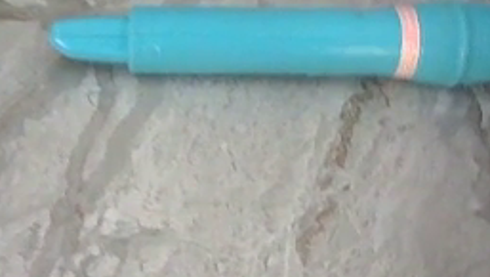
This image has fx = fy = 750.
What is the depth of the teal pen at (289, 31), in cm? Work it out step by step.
Actual size ≈ 3.3 cm
Edge pixels: (289, 8), (289, 75)
Size in pixels = 75 - 8 = 67 px
Distance from the camera = focal length · actual size / size in pixels = 750 · 3.3 / 67 = 36.9 cm
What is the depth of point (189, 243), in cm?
30.7
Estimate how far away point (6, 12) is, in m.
0.37
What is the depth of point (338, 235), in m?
0.33
